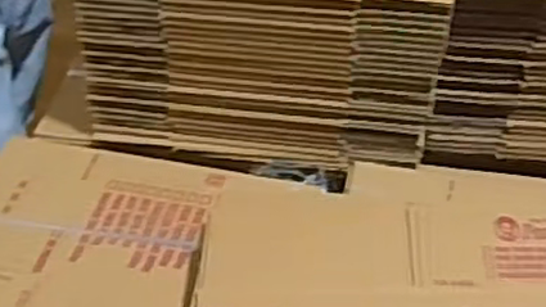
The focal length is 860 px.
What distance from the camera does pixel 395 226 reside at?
66.8 centimetres

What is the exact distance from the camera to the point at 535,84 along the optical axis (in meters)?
0.726

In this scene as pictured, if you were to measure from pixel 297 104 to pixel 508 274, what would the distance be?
245 mm

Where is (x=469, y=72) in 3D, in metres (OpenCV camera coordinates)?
(0.168, -0.069, 0.724)

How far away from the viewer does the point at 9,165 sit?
82.7 centimetres

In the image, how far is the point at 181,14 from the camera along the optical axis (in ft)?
2.344

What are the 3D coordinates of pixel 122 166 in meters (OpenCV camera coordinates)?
(-0.141, 0.012, 0.816)

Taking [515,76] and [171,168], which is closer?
[515,76]

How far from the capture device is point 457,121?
0.764 m

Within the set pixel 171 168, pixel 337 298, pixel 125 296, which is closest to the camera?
pixel 337 298

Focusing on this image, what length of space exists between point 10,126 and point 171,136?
0.393 m

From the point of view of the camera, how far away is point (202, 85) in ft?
2.529

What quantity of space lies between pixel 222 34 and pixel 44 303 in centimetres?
26.8

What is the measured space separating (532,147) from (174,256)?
338 millimetres

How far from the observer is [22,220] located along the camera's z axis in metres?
0.777

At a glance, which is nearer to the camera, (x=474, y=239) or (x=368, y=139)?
(x=474, y=239)

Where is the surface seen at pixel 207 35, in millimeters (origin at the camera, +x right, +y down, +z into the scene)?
(-55, -100, 728)

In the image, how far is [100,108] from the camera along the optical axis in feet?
2.649

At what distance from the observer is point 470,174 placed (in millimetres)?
779

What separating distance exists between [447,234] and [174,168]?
276 mm

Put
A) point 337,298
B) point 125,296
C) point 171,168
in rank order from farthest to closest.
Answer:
point 171,168
point 125,296
point 337,298

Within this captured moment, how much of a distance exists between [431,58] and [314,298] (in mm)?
219

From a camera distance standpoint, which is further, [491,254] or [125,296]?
[125,296]
